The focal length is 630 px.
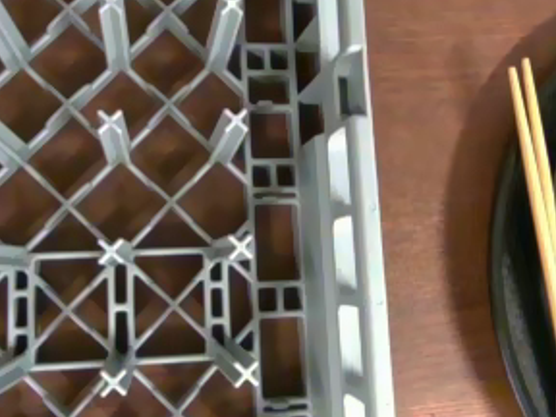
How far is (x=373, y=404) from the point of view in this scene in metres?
0.260

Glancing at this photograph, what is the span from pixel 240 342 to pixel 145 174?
10.4cm

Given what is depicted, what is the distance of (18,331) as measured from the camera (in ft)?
1.040

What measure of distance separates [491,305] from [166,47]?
244 mm

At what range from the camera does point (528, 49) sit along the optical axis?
407 mm

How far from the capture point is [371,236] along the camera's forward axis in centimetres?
26.5

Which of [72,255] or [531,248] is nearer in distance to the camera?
[72,255]

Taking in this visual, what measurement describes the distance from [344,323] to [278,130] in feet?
0.392

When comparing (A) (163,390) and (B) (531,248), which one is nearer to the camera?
(A) (163,390)

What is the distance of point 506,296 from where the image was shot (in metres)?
0.368

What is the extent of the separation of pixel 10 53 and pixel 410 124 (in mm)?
233

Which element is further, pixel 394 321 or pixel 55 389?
pixel 394 321

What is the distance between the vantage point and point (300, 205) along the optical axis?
349 millimetres

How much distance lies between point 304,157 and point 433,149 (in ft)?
0.309

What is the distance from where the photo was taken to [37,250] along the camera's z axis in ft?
1.072

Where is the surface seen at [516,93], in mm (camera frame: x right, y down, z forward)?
(139, -68, 367)

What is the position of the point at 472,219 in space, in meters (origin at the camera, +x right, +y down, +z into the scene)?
(0.118, 0.006, 0.386)

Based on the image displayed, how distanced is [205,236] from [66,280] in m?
0.076

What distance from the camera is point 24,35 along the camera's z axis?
340 millimetres

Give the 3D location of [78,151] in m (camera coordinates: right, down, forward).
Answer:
(-0.110, -0.031, 0.340)

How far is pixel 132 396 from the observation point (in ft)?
1.077
